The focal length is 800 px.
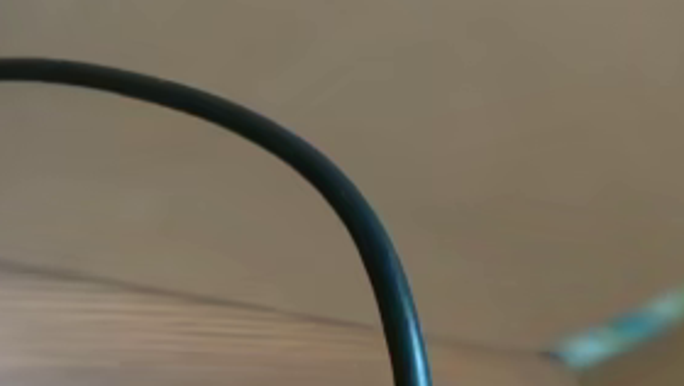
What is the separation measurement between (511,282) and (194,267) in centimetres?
34.9

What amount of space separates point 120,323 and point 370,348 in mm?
287

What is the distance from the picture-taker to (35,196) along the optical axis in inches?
22.90

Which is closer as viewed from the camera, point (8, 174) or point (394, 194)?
point (8, 174)

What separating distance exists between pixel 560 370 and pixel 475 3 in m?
0.753

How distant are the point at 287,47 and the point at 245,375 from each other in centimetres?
35.4

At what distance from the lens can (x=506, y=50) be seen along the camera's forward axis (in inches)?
20.90

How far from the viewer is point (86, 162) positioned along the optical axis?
559mm

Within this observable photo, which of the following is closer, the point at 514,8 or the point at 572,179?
the point at 514,8

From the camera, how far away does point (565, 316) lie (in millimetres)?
978

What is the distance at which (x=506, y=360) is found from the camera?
1.030 metres

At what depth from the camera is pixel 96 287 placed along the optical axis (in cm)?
68.8

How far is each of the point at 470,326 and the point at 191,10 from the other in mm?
596

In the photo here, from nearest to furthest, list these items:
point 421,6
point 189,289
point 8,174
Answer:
point 421,6
point 8,174
point 189,289

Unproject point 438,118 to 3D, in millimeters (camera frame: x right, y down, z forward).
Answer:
(73, -55, 584)

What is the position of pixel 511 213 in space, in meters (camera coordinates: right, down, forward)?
(0.159, 0.019, 0.727)

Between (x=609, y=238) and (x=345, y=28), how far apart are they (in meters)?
0.446

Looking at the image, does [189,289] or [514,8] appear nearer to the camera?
[514,8]

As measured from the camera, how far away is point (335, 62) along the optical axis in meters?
0.516

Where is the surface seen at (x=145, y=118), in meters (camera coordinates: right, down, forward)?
(-0.126, -0.049, 0.534)

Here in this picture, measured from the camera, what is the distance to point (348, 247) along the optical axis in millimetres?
731

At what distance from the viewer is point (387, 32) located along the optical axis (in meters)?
0.500

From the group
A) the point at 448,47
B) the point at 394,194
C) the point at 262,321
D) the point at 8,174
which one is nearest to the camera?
the point at 448,47
